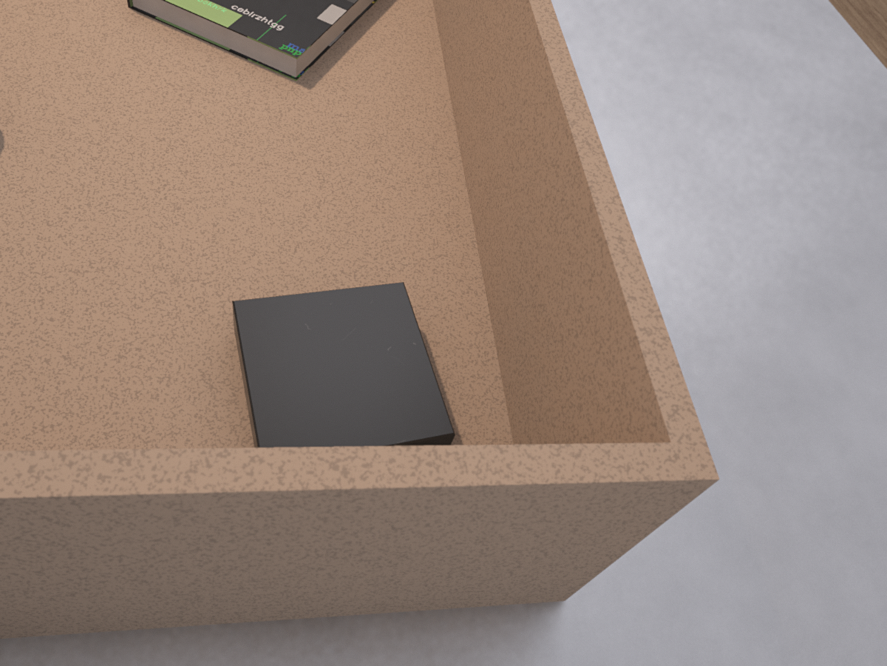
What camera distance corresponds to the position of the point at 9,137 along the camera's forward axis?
13.99 inches

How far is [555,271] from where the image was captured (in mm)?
269

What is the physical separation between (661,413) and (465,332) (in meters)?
0.16

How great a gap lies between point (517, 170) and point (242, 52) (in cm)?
21.6

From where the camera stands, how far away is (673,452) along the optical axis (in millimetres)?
186

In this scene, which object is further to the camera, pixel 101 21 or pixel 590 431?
pixel 101 21

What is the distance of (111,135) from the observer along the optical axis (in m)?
0.37

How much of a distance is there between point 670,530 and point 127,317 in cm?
25.6

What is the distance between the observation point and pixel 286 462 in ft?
0.53

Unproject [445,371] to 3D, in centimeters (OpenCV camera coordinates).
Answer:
(0.1, 1.8, 32.7)

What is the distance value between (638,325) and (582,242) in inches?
1.88

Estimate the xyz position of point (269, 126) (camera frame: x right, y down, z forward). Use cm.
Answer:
(-9.9, -11.8, 39.9)

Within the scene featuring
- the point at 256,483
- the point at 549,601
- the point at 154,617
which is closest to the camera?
the point at 256,483

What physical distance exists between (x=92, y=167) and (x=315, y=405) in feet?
0.61

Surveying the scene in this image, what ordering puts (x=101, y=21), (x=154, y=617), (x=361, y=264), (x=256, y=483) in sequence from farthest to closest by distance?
1. (x=101, y=21)
2. (x=361, y=264)
3. (x=154, y=617)
4. (x=256, y=483)

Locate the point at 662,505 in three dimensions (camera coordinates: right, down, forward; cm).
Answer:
(6.1, 4.8, 19.6)

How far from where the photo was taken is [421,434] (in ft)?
0.92

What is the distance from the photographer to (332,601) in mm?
241

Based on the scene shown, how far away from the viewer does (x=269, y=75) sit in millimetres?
425

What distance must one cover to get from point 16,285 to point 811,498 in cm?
37.5

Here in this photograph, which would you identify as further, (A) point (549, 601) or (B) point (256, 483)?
(A) point (549, 601)

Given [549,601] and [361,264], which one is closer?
[549,601]

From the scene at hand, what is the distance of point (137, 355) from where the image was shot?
0.30 metres
